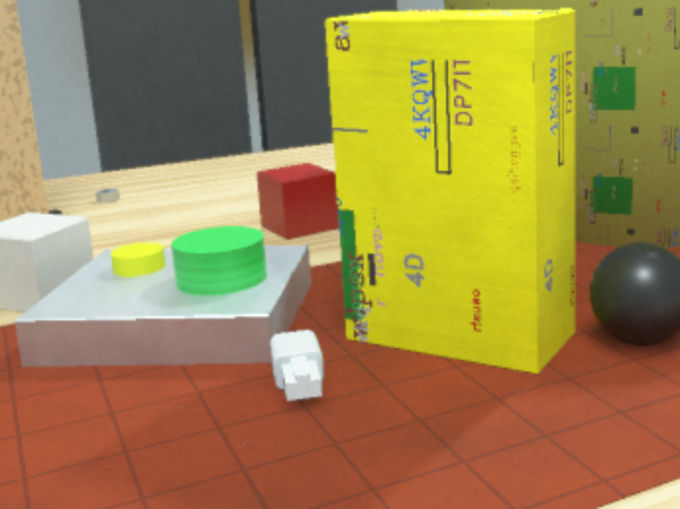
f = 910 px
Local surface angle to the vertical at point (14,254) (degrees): 0
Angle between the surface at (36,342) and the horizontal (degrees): 90
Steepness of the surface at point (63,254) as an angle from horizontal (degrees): 90
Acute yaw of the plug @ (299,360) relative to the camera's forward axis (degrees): 7
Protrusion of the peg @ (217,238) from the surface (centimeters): 1.8
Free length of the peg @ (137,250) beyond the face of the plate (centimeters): 0.8
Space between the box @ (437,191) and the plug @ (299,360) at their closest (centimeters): 2.2
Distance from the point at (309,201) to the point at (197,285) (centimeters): 14.5
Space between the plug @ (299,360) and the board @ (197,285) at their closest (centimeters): 0.6
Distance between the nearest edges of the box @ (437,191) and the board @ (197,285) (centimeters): 2.5
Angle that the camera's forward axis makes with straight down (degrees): 72
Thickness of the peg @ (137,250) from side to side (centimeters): 2.2
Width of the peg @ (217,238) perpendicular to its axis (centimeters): 3.7
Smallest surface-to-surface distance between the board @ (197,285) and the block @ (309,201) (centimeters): 7.1
